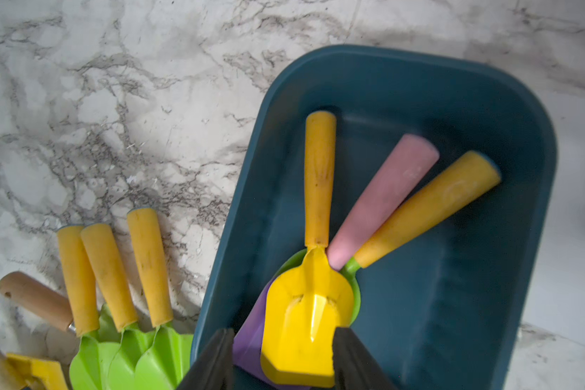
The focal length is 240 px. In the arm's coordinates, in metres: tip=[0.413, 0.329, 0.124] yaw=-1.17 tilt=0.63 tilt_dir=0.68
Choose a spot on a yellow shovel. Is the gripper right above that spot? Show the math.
Yellow shovel: at (306, 322)
Going straight down, the gripper lands at: (298, 303)
Error right in the picture ~ 0.006 m
Error up in the picture ~ -0.012 m
Picture right, in the arm's axes = (cos(yaw), sin(yaw)) = (cos(-1.17), sin(-1.17)) = (0.390, -0.921)
Picture up, in the arm's axes = (-sin(yaw), cos(yaw)) = (0.921, 0.390)
Move = error right * picture right + error up * picture up = 0.006 * (0.390, -0.921) + (-0.012) * (0.921, 0.390) = (-0.009, -0.010) m
Target = tip + move = (0.413, 0.329) + (-0.009, -0.010) = (0.404, 0.319) m
Length of the move = sqrt((-0.009)**2 + (-0.010)**2) = 0.013 m
Lined up (within 0.02 m)? 0.013 < 0.02, so yes
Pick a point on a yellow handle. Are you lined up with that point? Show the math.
Yellow handle: at (428, 208)
Going straight down, the gripper lands at: (298, 303)
Error right in the picture ~ 0.085 m
Error up in the picture ~ 0.060 m
Picture right, in the arm's axes = (cos(yaw), sin(yaw)) = (cos(-1.17), sin(-1.17)) = (0.390, -0.921)
Picture up, in the arm's axes = (-sin(yaw), cos(yaw)) = (0.921, 0.390)
Move = error right * picture right + error up * picture up = 0.085 * (0.390, -0.921) + 0.060 * (0.921, 0.390) = (0.088, -0.055) m
Target = tip + move = (0.413, 0.329) + (0.088, -0.055) = (0.501, 0.274) m
Length of the move = sqrt(0.088**2 + (-0.055)**2) = 0.104 m
Lined up (within 0.02 m)? 0.104 >= 0.02, so no
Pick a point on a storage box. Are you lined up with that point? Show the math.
Storage box: at (486, 293)
Going straight down, the gripper lands at: (298, 303)
Error right in the picture ~ 0.109 m
Error up in the picture ~ 0.013 m
Picture right, in the arm's axes = (cos(yaw), sin(yaw)) = (cos(-1.17), sin(-1.17)) = (0.390, -0.921)
Picture up, in the arm's axes = (-sin(yaw), cos(yaw)) = (0.921, 0.390)
Move = error right * picture right + error up * picture up = 0.109 * (0.390, -0.921) + 0.013 * (0.921, 0.390) = (0.054, -0.095) m
Target = tip + move = (0.413, 0.329) + (0.054, -0.095) = (0.467, 0.234) m
Length of the move = sqrt(0.054**2 + (-0.095)**2) = 0.109 m
Lined up (within 0.02 m)? 0.109 >= 0.02, so no
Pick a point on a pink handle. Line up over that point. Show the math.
Pink handle: at (383, 197)
Going straight down, the gripper lands at: (298, 303)
Error right in the picture ~ 0.058 m
Error up in the picture ~ 0.067 m
Picture right, in the arm's axes = (cos(yaw), sin(yaw)) = (cos(-1.17), sin(-1.17)) = (0.390, -0.921)
Picture up, in the arm's axes = (-sin(yaw), cos(yaw)) = (0.921, 0.390)
Move = error right * picture right + error up * picture up = 0.058 * (0.390, -0.921) + 0.067 * (0.921, 0.390) = (0.084, -0.027) m
Target = tip + move = (0.413, 0.329) + (0.084, -0.027) = (0.497, 0.302) m
Length of the move = sqrt(0.084**2 + (-0.027)**2) = 0.088 m
Lined up to begin with (within 0.02 m)? 0.088 >= 0.02, so no
